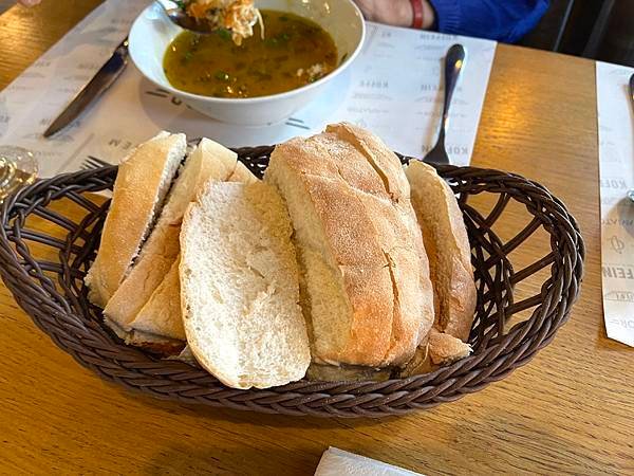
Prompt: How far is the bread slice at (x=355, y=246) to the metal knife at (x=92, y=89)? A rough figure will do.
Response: approximately 30 cm

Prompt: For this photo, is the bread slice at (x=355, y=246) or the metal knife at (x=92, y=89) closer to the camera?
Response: the bread slice

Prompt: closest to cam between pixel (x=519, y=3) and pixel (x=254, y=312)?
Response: pixel (x=254, y=312)

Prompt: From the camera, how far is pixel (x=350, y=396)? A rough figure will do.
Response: approximately 48 cm

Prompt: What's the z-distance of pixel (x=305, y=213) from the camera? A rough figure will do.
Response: approximately 53 cm

